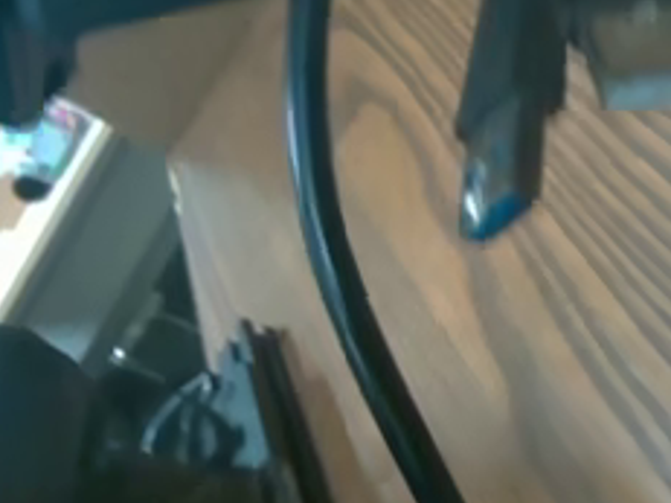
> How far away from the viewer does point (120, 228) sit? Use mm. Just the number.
2154
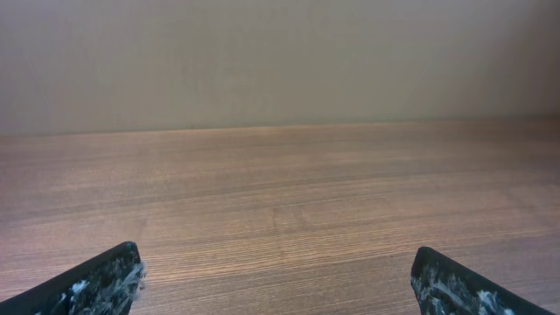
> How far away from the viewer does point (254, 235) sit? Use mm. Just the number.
342
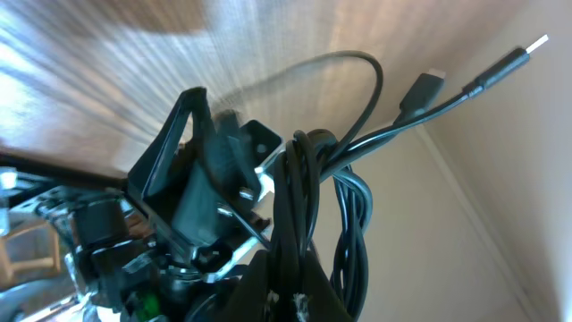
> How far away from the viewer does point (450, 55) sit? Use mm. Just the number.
581
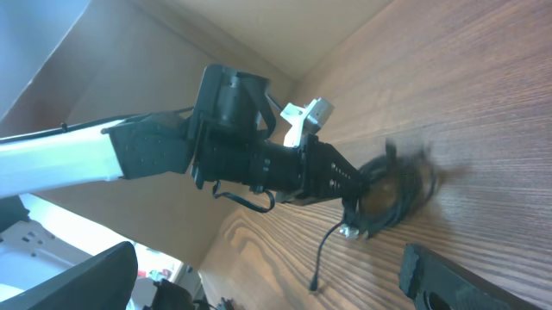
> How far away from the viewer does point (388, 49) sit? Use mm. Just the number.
519
